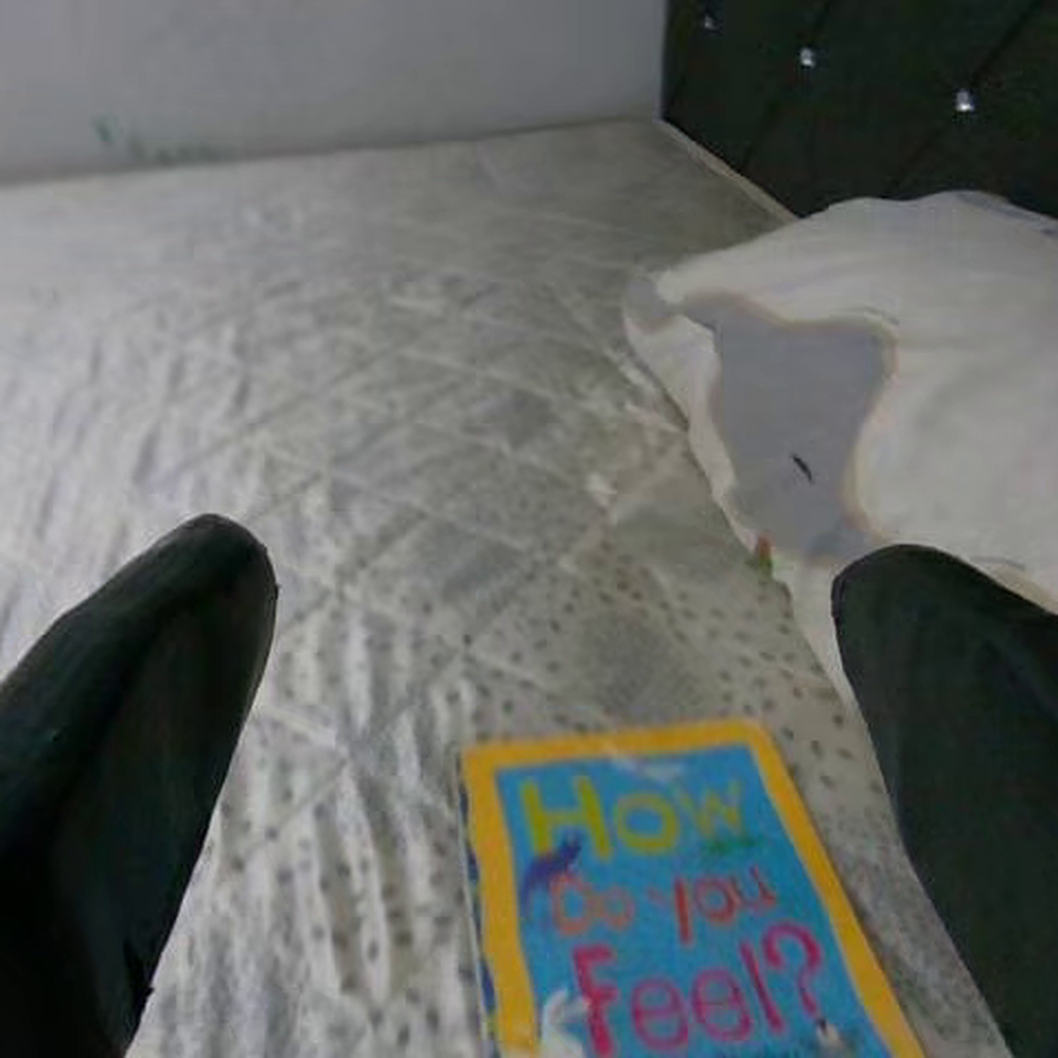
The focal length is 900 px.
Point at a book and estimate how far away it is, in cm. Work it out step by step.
Location: (660, 904)
Edge pixels: (472, 921), (841, 885)
Apparent size = √((841 - 472)² + (921 - 885)²) = 371 px
True size ≈ 16.8 cm
Distance = focal length × true size / apparent size = 900 × 16.8 / 371 = 40.8 cm
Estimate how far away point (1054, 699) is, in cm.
7.0
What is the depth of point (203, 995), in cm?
38.2
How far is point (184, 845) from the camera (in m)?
0.080
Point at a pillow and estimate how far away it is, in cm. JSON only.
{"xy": [944, 373], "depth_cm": 46.6}
